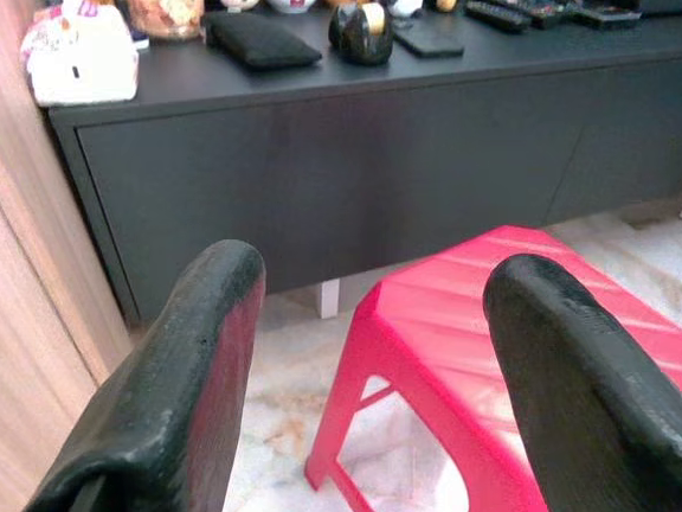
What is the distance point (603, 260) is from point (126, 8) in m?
1.140

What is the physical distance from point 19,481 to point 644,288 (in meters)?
1.250

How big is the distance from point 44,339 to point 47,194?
142mm

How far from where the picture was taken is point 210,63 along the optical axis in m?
0.620

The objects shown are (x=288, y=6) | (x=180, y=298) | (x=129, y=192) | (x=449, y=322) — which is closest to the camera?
(x=180, y=298)

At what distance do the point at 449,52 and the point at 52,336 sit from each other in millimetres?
617

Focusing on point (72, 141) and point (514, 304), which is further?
point (72, 141)

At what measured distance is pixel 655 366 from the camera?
0.064 metres

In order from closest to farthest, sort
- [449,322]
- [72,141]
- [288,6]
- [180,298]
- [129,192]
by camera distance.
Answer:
[180,298], [449,322], [72,141], [129,192], [288,6]

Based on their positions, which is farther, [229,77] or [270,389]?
[270,389]

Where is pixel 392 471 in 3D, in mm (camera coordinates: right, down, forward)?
(85, 355, 793)

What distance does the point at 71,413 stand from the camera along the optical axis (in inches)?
21.96

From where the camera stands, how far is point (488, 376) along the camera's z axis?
42.4 cm

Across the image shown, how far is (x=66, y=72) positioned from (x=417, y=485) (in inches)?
29.46

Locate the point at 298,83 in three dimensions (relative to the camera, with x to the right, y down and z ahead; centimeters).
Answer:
(-5.2, -21.2, 59.0)

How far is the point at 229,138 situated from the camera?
1.933 ft

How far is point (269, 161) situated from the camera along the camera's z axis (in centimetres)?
63.3

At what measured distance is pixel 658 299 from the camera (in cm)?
109.8

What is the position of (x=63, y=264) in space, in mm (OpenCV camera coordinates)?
(-260, 8, 448)

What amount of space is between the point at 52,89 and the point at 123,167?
0.108 metres

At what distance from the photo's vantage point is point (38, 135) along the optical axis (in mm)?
461

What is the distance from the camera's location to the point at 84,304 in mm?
497

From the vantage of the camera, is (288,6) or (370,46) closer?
(370,46)
